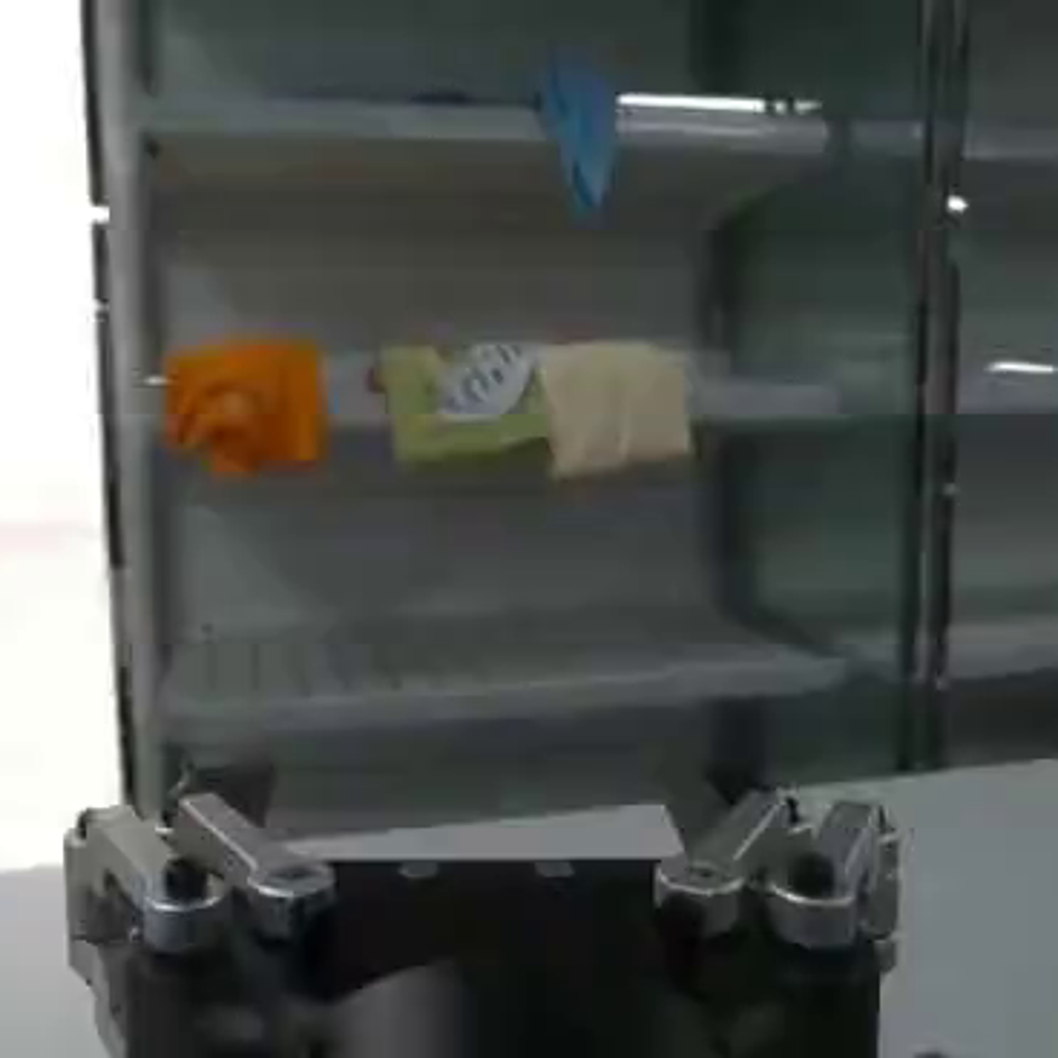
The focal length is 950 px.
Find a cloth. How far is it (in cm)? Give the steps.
Pixel: (245, 392)
Edge pixels: (168, 408), (323, 408)
Size in pixels = 323 - 168 = 155 px
Real size ≈ 17.8 cm
Depth = focal length · real size / size in pixels = 950 · 17.8 / 155 = 109.1 cm
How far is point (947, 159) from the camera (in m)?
1.128
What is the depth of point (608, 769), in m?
1.604
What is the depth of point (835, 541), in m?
1.382
